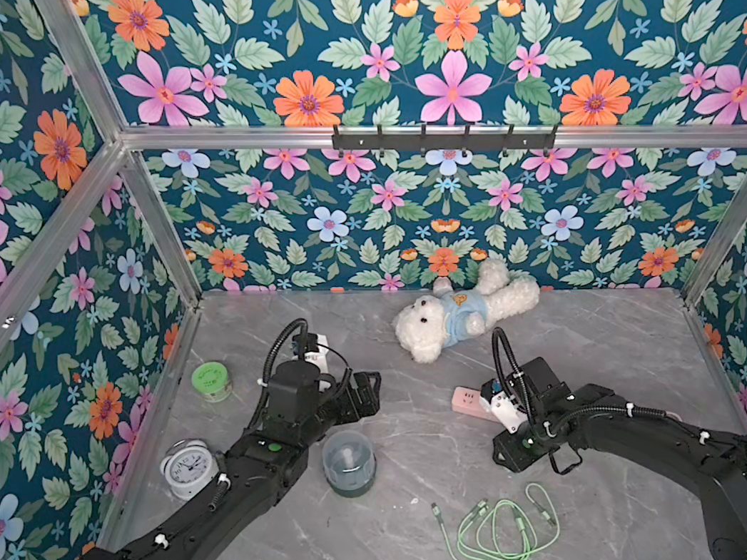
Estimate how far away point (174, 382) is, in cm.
109.3
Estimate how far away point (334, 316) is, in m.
1.188
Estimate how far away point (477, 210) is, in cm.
109.5
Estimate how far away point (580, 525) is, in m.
0.891
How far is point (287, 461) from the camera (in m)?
0.620
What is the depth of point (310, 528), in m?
0.889
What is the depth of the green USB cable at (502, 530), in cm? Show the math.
Edges: (443, 542), (561, 519)
Real size ≈ 20.0 cm
Size in the image = √((561 - 443)² + (542 - 519)²) = 120 px
Focal length ≈ 520 px
Depth = focal length · real size / size in the image = 520 · 20.0 / 120 = 86.7 cm
